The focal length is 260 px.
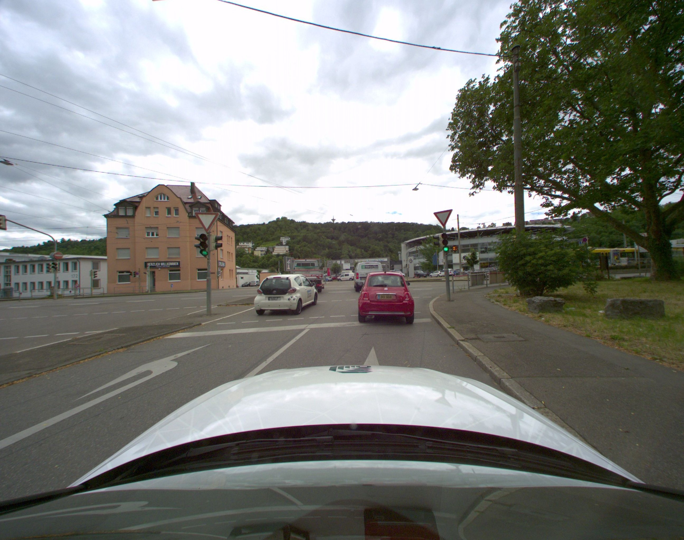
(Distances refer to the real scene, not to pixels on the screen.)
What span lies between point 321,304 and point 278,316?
9.80 ft

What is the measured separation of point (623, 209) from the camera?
546 inches

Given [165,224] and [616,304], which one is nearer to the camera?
[616,304]

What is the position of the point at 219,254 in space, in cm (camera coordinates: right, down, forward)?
(-2180, -238, 4393)

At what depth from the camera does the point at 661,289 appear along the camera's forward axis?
10.9 m

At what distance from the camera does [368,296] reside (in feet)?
23.2

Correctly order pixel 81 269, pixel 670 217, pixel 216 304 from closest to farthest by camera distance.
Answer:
pixel 216 304, pixel 670 217, pixel 81 269

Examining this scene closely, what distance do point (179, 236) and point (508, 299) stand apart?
45135 mm

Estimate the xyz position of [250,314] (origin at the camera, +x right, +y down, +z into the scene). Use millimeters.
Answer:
(-3544, 1680, 9442)

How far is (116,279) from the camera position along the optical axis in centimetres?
3886

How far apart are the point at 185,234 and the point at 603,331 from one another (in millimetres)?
47373

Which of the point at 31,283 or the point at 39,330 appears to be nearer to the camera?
the point at 39,330

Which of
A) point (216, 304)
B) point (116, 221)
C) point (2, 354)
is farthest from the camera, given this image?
point (116, 221)

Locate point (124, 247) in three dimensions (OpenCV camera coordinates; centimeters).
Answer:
(-3396, -315, 3909)

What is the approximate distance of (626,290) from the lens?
1096 centimetres

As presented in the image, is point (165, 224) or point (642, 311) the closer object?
point (642, 311)

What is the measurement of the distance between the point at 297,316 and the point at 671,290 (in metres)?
14.8

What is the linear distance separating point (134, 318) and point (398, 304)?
961 cm

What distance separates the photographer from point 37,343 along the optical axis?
6.22m

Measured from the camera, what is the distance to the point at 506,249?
10.3m

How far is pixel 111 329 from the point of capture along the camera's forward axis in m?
7.39

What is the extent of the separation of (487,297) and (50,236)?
31.6m

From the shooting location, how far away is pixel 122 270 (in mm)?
39013
